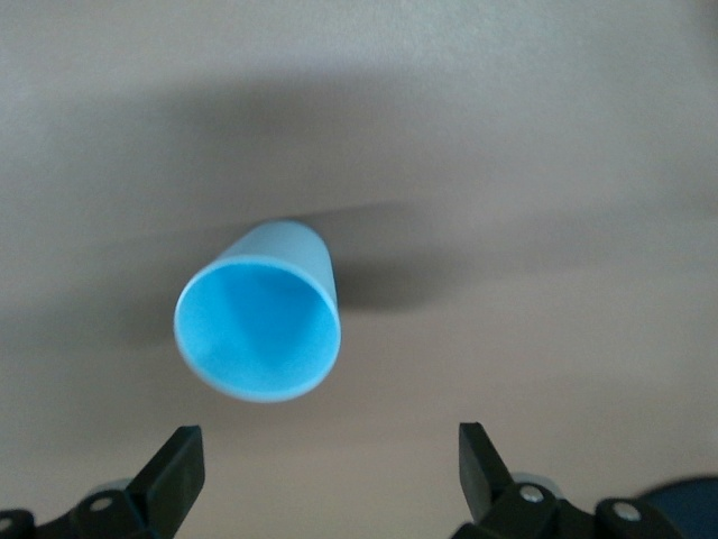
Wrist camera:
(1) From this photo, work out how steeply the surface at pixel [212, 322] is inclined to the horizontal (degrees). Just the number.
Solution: 84
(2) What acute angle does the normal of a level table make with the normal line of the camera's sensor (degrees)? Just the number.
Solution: 25
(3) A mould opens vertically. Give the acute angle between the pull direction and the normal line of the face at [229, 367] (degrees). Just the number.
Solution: 81
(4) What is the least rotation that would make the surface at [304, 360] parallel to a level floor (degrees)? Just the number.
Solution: 88
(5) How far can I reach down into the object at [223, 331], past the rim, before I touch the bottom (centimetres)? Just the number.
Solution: 8
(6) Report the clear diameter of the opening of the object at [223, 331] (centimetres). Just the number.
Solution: 7
